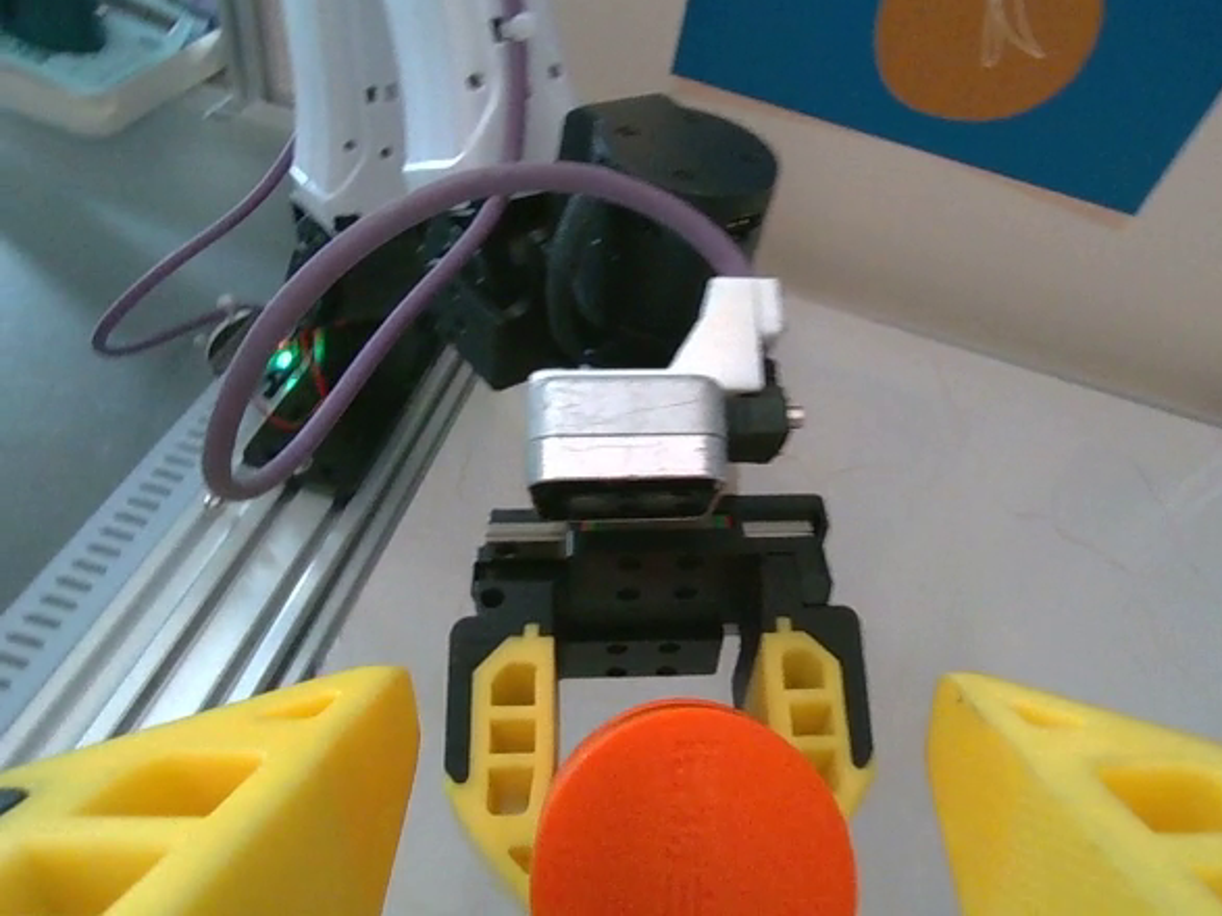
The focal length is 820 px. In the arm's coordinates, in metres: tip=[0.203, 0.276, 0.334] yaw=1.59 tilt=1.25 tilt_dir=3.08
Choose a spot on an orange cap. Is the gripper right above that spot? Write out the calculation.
Orange cap: at (688, 810)
Going straight down, the gripper lands at: (611, 823)
Offset right in the image ≈ 0.011 m
Offset up in the image ≈ 0.003 m
Image right, in the arm's axes = (cos(yaw), sin(yaw)) = (cos(1.59), sin(1.59)) = (-0.019, 1.000)
Image up, in the arm's axes = (-sin(yaw), cos(yaw)) = (-1.000, -0.019)
Move = offset right × image right + offset up × image up = 0.011 × (-0.019, 1.000) + 0.003 × (-1.000, -0.019) = (-0.003, 0.011) m
Goal = tip + move = (0.203, 0.276) + (-0.003, 0.011) = (0.200, 0.287) m
Distance to move = √((-0.003)² + 0.011²) = 0.011 m
Lined up (within 0.02 m)? 0.011 < 0.02, so yes
